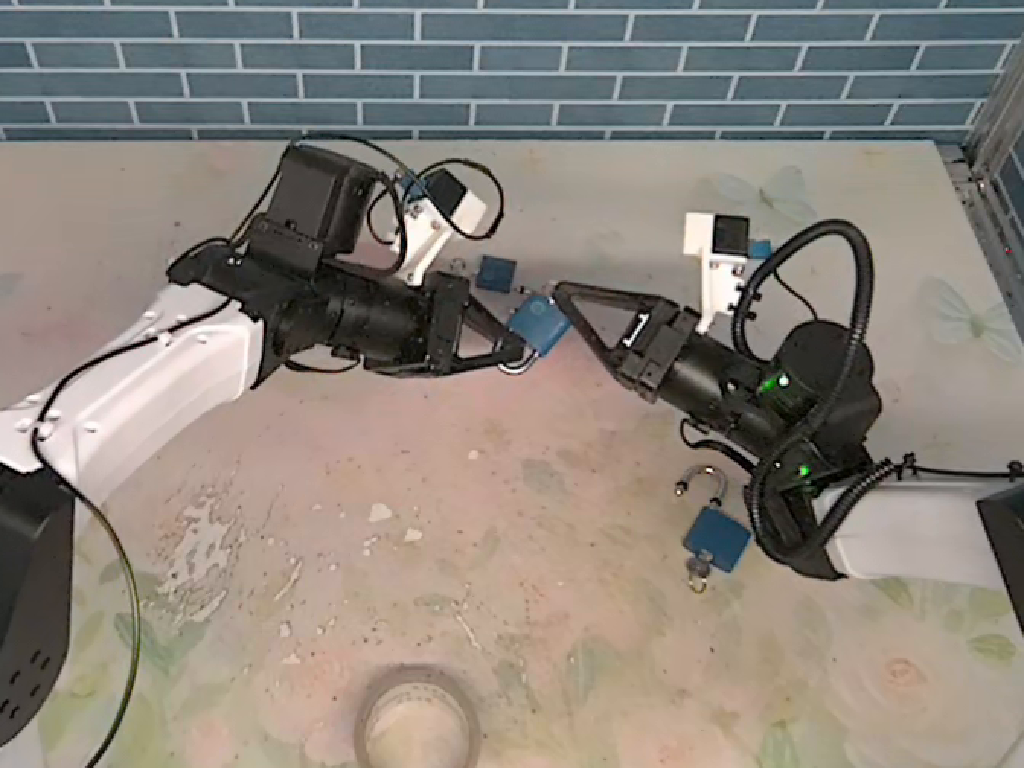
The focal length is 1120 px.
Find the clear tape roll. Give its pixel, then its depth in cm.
(418, 729), 84.8 cm
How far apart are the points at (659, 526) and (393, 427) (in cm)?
24.7
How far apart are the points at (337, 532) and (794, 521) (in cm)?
38.7
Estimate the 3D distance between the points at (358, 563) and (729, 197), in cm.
56.8
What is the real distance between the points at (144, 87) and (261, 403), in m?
0.389
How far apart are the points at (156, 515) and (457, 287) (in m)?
0.379
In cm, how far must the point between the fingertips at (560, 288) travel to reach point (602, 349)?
6.0
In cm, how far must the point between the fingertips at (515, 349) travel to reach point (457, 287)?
9.4
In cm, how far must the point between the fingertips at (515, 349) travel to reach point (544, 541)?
21.3
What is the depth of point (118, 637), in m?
0.895
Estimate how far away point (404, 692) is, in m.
0.845
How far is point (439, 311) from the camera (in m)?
0.751
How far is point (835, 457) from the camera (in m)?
0.722
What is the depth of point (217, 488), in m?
0.979
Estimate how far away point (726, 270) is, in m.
0.813
